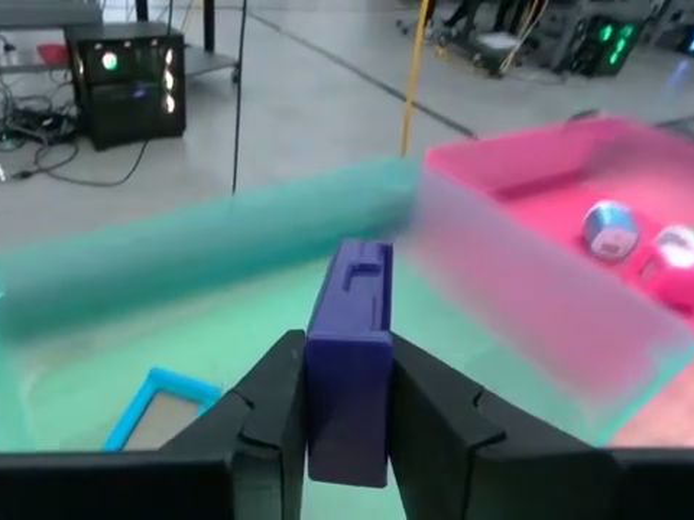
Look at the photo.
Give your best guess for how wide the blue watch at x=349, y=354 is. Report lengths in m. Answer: 0.016
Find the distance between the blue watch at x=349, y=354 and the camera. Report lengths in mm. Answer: 84
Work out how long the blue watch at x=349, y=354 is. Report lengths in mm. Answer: 58
